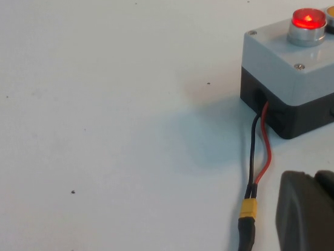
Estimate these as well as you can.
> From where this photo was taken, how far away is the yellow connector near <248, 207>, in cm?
24.7 cm.
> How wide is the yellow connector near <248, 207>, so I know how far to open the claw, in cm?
1.0 cm.
